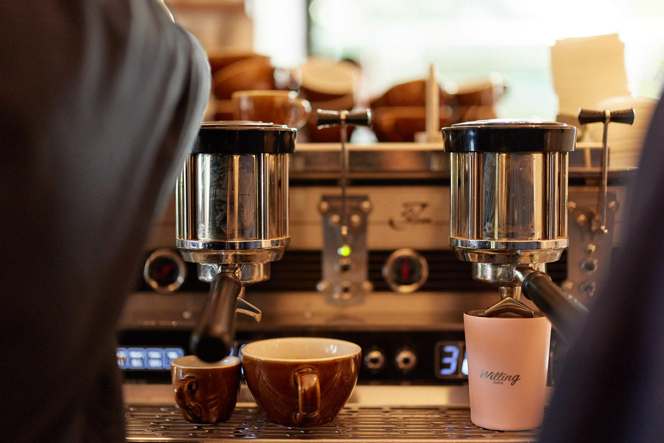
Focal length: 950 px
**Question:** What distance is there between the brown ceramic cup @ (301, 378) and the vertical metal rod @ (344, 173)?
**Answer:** 12.0 inches

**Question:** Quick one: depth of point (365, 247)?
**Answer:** 45.4 inches

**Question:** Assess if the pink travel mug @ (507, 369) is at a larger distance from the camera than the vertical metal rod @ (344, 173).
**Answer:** no

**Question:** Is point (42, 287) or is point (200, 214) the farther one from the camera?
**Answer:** point (200, 214)

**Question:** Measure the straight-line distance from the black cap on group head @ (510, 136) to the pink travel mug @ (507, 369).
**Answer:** 8.4 inches

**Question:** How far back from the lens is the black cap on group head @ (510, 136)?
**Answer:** 34.0 inches

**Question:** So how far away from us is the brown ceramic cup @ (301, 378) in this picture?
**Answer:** 33.8 inches

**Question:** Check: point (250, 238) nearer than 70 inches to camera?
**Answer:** yes

